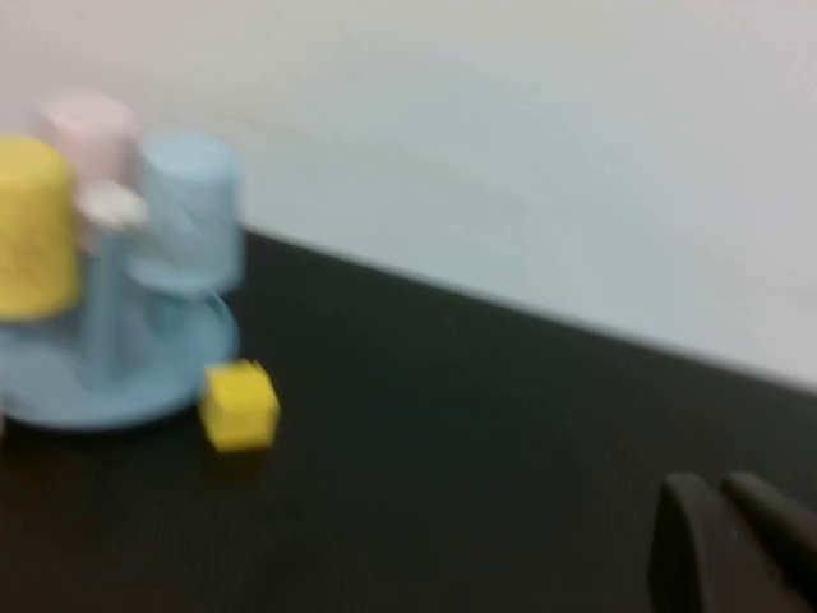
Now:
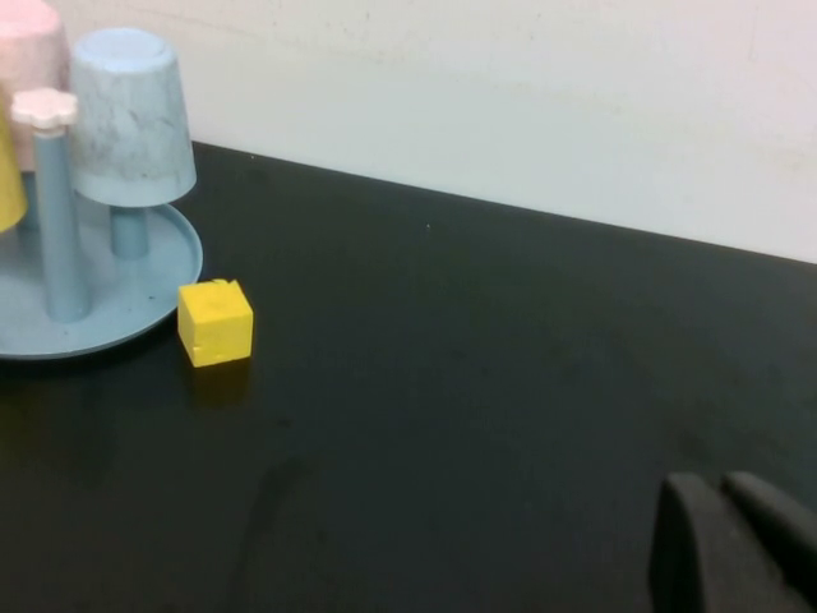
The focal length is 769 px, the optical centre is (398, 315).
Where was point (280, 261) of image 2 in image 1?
[305, 352]
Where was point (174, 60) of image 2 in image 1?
[234, 168]
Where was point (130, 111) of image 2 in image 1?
[189, 210]
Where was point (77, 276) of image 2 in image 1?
[115, 353]
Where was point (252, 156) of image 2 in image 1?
[290, 246]
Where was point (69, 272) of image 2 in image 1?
[109, 349]
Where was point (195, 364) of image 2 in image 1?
[214, 449]
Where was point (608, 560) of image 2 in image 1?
out of view
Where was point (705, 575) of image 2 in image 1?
on the gripper
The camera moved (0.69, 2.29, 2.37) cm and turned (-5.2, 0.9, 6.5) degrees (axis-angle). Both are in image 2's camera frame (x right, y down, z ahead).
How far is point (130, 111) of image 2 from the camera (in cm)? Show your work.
Same point in image 1: (189, 210)
Lens distortion: small
With the camera's turn undone = (189, 210) rotated by (5.2, -0.9, -6.5) degrees = (158, 163)
Parallax in y = 163 - 111 = 52 px
Pixels from centre = 163 - 315 = -152 px
Depth = (focal length * move down - pixels from centre * move ahead) / parallax = (769 * 2.29 - (-152) * 2.37) / 52 = (1761.01 - (-360.24)) / 52 = 2121.25 / 52 = 40.8 cm
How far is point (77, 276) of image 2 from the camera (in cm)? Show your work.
Same point in image 1: (115, 353)
Lens distortion: small
With the camera's turn undone = (115, 353) rotated by (5.2, -0.9, -6.5) degrees = (104, 316)
Parallax in y = 316 - 276 = 40 px
Pixels from centre = 316 - 315 = 1 px
Depth = (focal length * move down - pixels from centre * move ahead) / parallax = (769 * 2.29 - 1 * 2.37) / 40 = (1761.01 - 2.37) / 40 = 1758.64 / 40 = 44.0 cm
